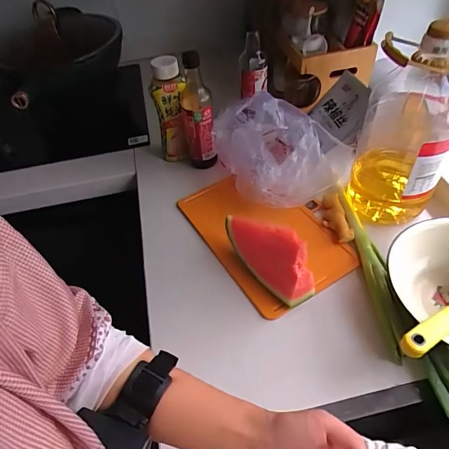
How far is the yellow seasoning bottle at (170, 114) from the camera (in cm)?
77.7
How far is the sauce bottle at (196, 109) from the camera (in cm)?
74.5
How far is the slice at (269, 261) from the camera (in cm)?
60.0
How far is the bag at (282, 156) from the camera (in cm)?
72.0
